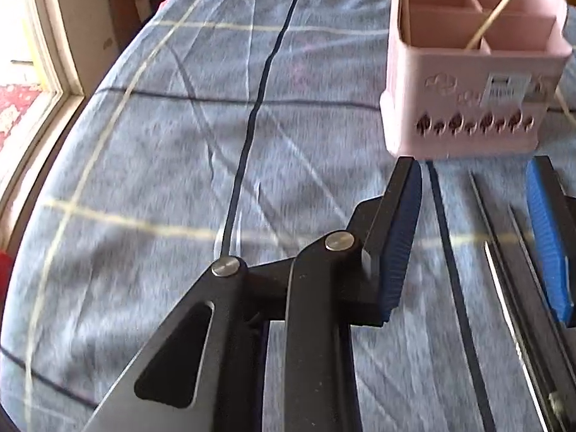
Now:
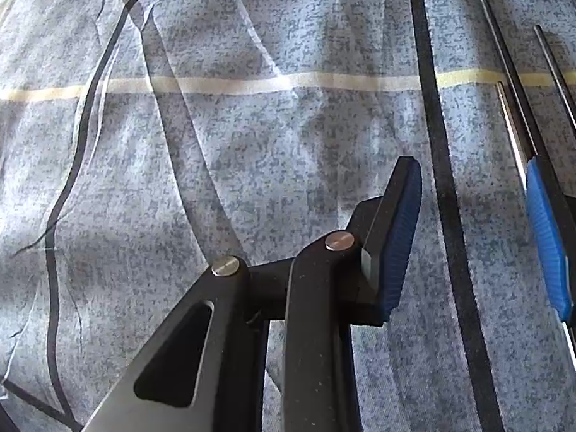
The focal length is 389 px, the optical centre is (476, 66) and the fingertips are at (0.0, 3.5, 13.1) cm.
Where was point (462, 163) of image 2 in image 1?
[466, 285]
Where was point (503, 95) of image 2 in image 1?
[488, 249]
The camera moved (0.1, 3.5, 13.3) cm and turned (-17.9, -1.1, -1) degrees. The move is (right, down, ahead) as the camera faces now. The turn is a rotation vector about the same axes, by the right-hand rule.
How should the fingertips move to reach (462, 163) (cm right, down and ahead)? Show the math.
In image 1: (466, 285)
Lens distortion: too large to triangulate
Depth by eye ≈ 13.9 cm
Right of the camera = (x - centre x) · depth / focal length = (462 - 476) · 13.9 / 389 = -0.5 cm
Down from the camera = (y - centre y) · depth / focal length = (163 - 66) · 13.9 / 389 = 3.5 cm
From the fingertips = (right, down, depth) - fingertips = (-0.5, 3.5, 13.9) - (0.0, 3.5, 13.1) = (-0.5, 0.0, 0.8) cm
Would closing now pinch that exact spot? maybe
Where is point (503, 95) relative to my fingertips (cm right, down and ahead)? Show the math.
In image 1: (488, 249)
Lens distortion: too large to triangulate
Depth by eye ≈ 16.2 cm
Right of the camera = (x - centre x) · depth / focal length = (503 - 476) · 16.2 / 389 = 1.1 cm
Down from the camera = (y - centre y) · depth / focal length = (95 - 66) · 16.2 / 389 = 1.2 cm
From the fingertips = (right, down, depth) - fingertips = (1.1, 1.2, 16.2) - (0.0, 3.5, 13.1) = (1.1, -2.3, 3.1) cm
Would closing now pinch that exact spot? no
